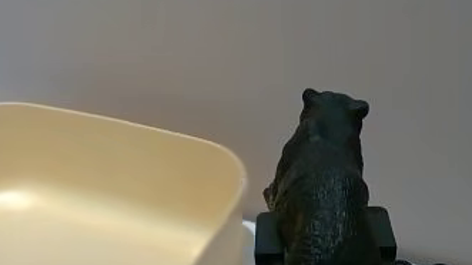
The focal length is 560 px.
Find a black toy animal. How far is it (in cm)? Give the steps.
Position in the image: (322, 178)
Opposite edges: (277, 219), (367, 211)
Size in pixels = √((367 - 277)² + (219 - 211)²) = 90 px
Real size ≈ 2.5 cm
Distance = focal length · real size / size in pixels = 560 · 2.5 / 90 = 15.6 cm
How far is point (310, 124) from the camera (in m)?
0.172
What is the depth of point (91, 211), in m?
0.435
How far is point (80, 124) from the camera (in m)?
0.419
